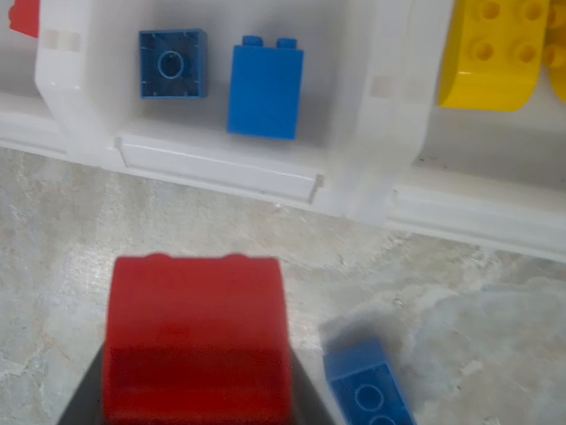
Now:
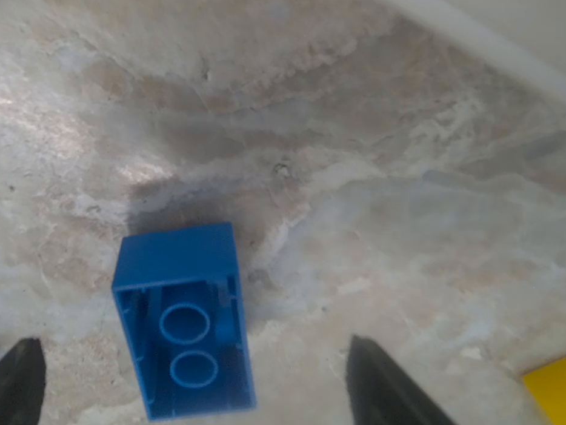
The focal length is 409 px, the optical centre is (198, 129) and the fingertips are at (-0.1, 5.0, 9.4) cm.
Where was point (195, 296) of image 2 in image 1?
[370, 379]
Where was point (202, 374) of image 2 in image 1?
out of view
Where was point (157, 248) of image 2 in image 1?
[343, 357]
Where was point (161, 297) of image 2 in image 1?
[352, 381]
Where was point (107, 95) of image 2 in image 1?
[298, 282]
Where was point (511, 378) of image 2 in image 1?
out of view
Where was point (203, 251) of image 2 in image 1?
[367, 356]
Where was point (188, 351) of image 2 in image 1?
[376, 416]
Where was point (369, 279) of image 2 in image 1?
[480, 361]
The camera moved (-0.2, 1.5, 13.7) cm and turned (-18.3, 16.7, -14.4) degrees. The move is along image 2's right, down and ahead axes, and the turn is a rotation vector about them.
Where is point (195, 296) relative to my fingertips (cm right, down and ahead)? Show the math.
Match in image 1: (370, 379)
Lens distortion: small, but non-square pixels can throw off triangulation
Estimated depth ≈ 10.4 cm
Right of the camera ≈ -0.1 cm
Down from the camera ≈ 4.0 cm
From the fingertips = (right, down, depth) − fingertips = (-0.1, 4.0, 10.4) − (-0.1, 5.0, 9.4) = (0.0, -1.0, 1.0) cm
If I closed now, would that point be between the fingertips? maybe
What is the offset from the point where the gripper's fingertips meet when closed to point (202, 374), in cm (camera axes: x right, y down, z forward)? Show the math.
Match in image 1: out of view, so can't triangulate
Estimated depth ≈ 11.4 cm
Right of the camera ≈ 0.1 cm
Down from the camera ≈ 6.4 cm
From the fingertips = (right, down, depth) − fingertips = (0.1, 6.4, 11.4) − (-0.1, 5.0, 9.4) = (0.2, 1.4, 2.0) cm
If I closed now, would that point be between the fingertips? no
